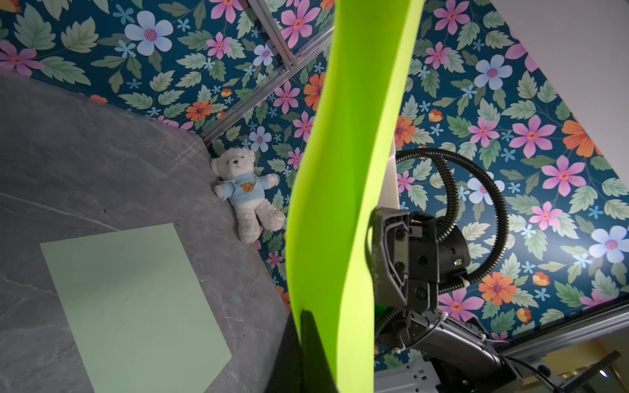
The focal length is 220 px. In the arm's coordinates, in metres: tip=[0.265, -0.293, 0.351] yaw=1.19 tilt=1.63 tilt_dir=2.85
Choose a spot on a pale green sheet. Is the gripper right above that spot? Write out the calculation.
Pale green sheet: at (149, 339)
Spot straight below the gripper: below the picture
Offset right in the picture ~ 0.055 m
Offset up in the picture ~ 0.185 m
Picture right, in the arm's axes = (cos(yaw), sin(yaw)) = (cos(1.19), sin(1.19)) = (0.372, 0.928)
Picture up, in the arm's axes = (-sin(yaw), cos(yaw)) = (-0.928, 0.372)
Move = offset right * picture right + offset up * picture up = 0.055 * (0.372, 0.928) + 0.185 * (-0.928, 0.372) = (-0.151, 0.120) m
Goal = tip + move = (0.265, -0.293) + (-0.151, 0.120) = (0.114, -0.173) m
Distance to move = sqrt((-0.151)**2 + 0.120**2) = 0.193 m
Lined up (within 0.02 m)? 0.193 >= 0.02, so no
